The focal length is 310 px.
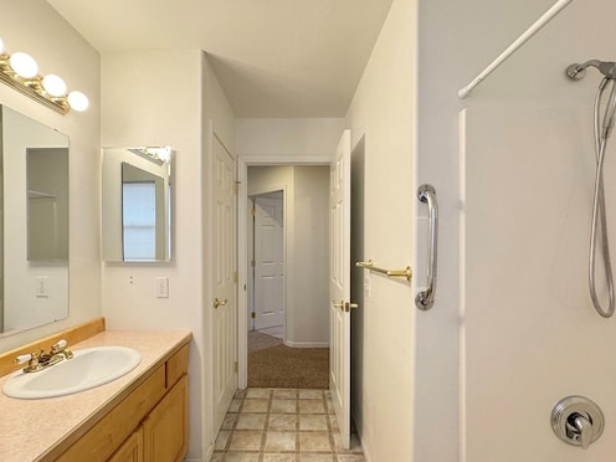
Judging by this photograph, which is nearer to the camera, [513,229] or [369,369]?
[513,229]

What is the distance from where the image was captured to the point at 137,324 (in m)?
1.71

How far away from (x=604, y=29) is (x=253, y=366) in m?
3.42

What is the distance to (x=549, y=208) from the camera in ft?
3.84

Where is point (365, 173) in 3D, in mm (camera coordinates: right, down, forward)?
(354, -360, 2000)

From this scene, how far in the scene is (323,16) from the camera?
1.58m

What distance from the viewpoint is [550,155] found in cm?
117

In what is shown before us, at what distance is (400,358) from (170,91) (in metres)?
1.86

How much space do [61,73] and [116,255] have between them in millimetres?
960

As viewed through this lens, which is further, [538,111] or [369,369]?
[369,369]

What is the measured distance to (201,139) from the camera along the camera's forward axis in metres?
1.76

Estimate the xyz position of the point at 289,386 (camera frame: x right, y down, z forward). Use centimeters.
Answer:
(-18, 147, 280)

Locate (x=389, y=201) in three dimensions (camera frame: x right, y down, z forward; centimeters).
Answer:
(38, -13, 151)

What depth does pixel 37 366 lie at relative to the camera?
3.69 ft

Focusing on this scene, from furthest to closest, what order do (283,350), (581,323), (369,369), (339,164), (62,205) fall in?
1. (283,350)
2. (339,164)
3. (369,369)
4. (62,205)
5. (581,323)

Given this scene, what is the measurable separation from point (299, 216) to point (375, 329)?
7.81ft

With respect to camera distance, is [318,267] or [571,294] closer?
[571,294]

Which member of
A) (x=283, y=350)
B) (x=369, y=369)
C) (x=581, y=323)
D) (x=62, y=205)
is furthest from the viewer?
(x=283, y=350)

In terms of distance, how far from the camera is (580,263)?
3.84 feet

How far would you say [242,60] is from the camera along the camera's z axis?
193 cm

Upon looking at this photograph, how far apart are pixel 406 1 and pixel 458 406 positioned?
1593mm

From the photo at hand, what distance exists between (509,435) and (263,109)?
254 centimetres

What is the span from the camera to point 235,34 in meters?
1.68
